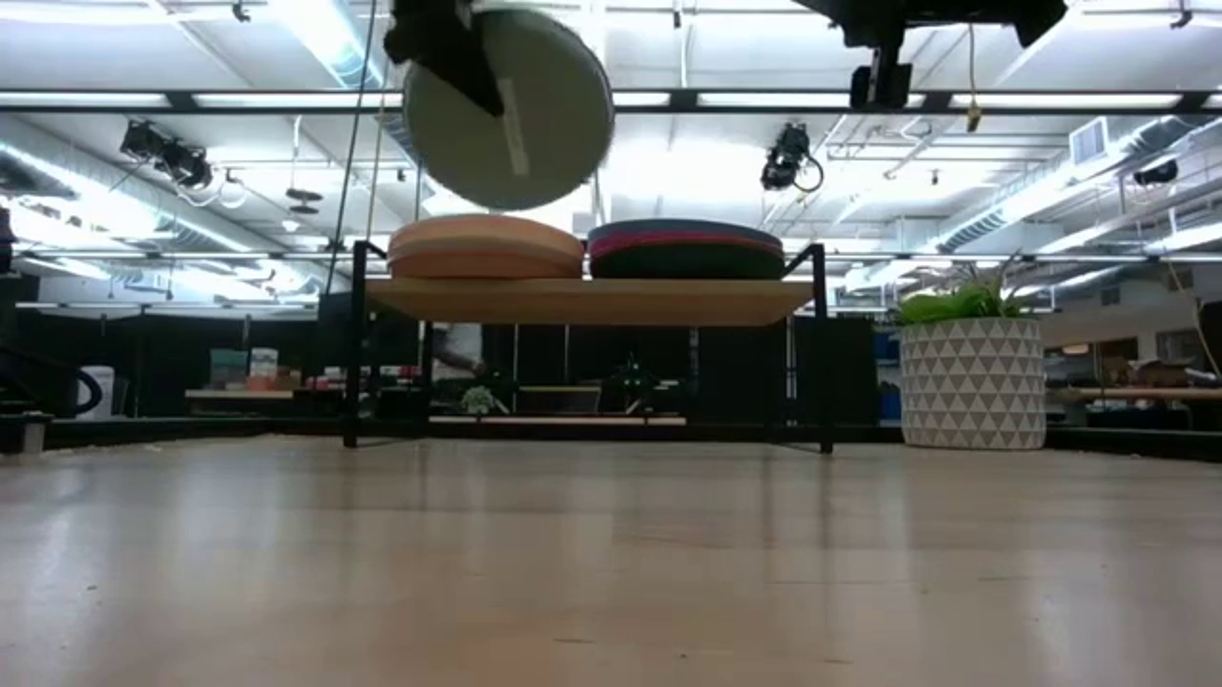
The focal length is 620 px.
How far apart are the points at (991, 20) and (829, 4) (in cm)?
14.6
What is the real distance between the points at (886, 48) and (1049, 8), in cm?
12.3
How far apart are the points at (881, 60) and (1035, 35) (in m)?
0.124
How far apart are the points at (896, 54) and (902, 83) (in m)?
0.034
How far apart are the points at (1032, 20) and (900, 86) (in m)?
0.131
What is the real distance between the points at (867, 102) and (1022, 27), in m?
0.139
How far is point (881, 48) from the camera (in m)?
0.481
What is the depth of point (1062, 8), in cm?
46.7
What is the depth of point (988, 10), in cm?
47.4
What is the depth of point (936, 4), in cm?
45.2
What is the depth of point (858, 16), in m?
0.450
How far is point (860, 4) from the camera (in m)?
0.447
